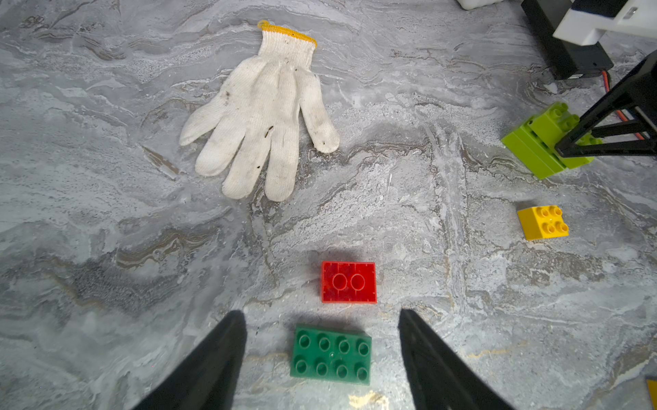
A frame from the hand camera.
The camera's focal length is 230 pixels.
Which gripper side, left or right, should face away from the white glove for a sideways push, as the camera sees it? right
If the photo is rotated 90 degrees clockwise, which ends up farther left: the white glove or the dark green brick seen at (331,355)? the dark green brick
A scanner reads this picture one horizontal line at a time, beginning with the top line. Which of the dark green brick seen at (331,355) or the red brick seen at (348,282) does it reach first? the red brick
